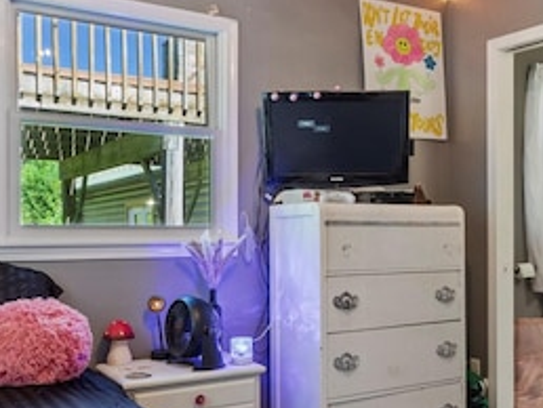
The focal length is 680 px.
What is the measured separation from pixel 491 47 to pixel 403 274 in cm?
139

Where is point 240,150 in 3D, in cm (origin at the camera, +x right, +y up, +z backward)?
(-13, 25, -321)

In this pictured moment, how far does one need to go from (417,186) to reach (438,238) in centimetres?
54

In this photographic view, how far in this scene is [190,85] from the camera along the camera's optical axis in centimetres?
322

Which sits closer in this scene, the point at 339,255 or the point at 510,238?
the point at 339,255

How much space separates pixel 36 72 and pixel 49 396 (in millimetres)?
1426

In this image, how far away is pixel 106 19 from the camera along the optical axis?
3033 mm

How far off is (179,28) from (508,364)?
92.1 inches

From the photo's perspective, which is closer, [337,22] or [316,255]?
[316,255]

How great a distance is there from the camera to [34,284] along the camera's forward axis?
264 centimetres

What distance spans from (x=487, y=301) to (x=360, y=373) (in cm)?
101

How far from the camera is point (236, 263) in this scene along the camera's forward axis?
318 centimetres

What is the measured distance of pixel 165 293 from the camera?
3.03 metres

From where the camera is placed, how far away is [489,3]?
352 cm

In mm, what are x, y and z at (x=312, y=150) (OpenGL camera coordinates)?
(202, 246, -3155)

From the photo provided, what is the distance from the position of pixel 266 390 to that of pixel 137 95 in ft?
4.78

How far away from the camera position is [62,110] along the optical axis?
2.95m

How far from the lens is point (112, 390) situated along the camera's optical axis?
7.20 ft

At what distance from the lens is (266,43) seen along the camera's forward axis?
3.30m

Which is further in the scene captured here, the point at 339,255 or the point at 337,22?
the point at 337,22

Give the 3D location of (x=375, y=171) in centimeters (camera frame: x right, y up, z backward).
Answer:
(50, 15, -318)
